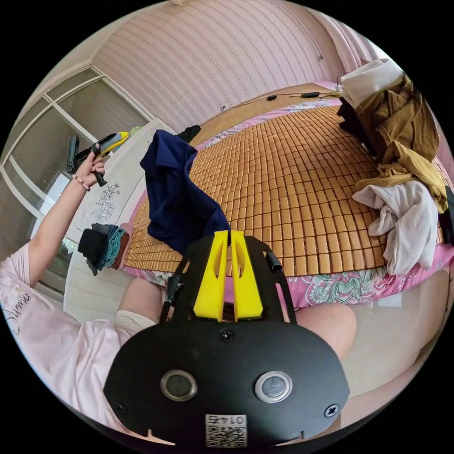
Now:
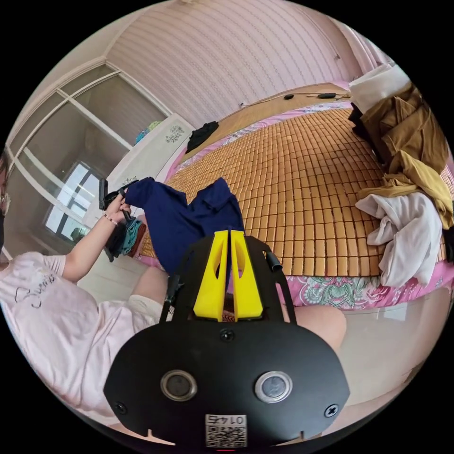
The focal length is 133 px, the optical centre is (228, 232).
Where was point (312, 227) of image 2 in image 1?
[311, 223]
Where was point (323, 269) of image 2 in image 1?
[328, 266]
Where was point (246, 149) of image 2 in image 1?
[231, 149]
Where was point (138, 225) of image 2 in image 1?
[120, 235]
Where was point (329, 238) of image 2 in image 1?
[330, 232]
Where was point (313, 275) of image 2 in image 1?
[318, 273]
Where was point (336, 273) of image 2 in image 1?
[342, 268]
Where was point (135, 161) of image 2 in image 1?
[116, 168]
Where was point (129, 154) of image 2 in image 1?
[110, 161]
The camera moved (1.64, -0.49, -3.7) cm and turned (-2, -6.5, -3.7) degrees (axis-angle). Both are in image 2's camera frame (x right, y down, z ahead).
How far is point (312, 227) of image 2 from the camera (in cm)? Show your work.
Match in image 1: (311, 223)
Lens distortion: too large to triangulate
Depth by eye ≈ 28.0 cm
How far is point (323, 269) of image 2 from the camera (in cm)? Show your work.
Match in image 1: (328, 266)
Lens distortion: too large to triangulate
Depth by eye ≈ 22.9 cm
